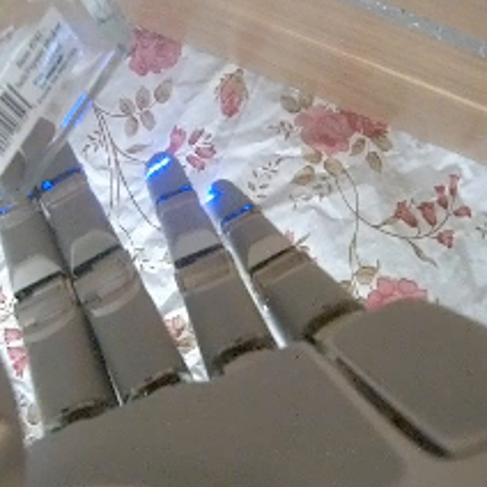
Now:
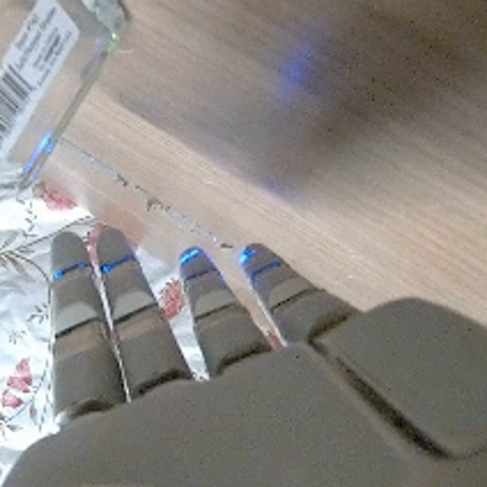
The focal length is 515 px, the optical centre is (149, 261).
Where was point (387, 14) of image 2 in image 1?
out of view
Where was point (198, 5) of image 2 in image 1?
out of view
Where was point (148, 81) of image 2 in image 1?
out of view
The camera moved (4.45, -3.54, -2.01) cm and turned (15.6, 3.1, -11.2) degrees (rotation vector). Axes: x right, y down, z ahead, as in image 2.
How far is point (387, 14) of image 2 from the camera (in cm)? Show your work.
Same point in image 1: out of view, so can't triangulate
Depth ≈ 10.1 cm
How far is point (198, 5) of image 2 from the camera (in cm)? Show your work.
Same point in image 1: out of view, so can't triangulate
Depth ≈ 13.4 cm
